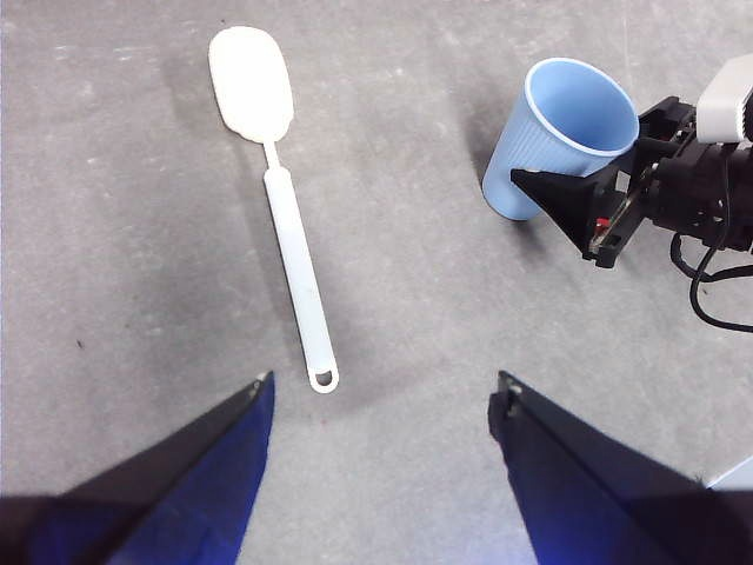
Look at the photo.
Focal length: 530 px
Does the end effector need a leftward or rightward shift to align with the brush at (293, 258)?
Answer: Left
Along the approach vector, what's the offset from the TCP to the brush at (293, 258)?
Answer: 0.245 metres
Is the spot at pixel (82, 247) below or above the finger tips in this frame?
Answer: Above
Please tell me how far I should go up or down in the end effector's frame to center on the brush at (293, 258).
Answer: 0.042 metres down
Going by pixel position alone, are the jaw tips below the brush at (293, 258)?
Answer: Yes
